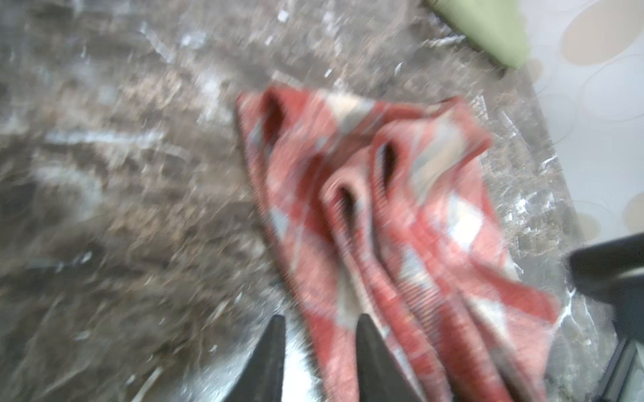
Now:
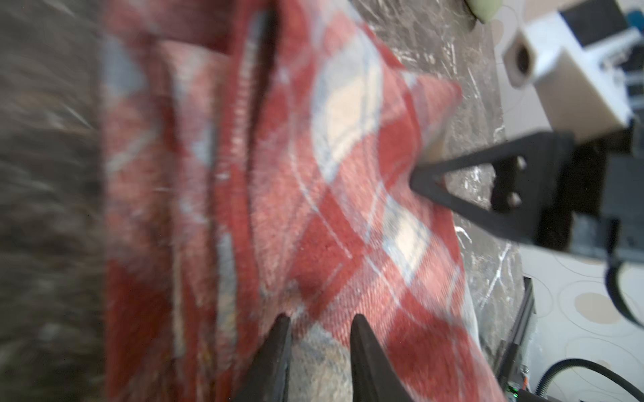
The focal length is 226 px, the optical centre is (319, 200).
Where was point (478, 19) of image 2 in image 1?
[508, 67]
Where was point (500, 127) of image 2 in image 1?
[551, 157]
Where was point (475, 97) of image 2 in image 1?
[513, 135]
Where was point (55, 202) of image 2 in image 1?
[241, 234]
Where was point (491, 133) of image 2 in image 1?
[538, 166]
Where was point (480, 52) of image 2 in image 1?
[514, 94]
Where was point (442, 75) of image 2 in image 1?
[473, 124]
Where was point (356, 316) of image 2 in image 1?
moved
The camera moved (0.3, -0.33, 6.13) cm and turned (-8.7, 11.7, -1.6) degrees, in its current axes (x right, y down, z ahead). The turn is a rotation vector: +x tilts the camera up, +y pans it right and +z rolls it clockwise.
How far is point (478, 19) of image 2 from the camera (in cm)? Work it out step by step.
Same point in image 1: (508, 67)
Lens distortion: small, but non-square pixels can throw off triangulation
Estimated depth ≈ 36.0 cm
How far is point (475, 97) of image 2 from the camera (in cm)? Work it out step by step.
Same point in image 1: (513, 135)
Lens distortion: small
With the camera's turn undone = (513, 135) rotated by (8.7, -11.7, 1.6) degrees = (453, 112)
Shift in x = 453 - 475 = -22 px
Pixels from centre = 453 - 319 = 134 px
Depth = (focal length · move right - pixels from centre · move ahead) / shift = (226 · 0.3 - 134 · 6.13) / (-22) = (67.8 - 821.42) / (-22) = -753.62 / (-22) = 34.3 cm
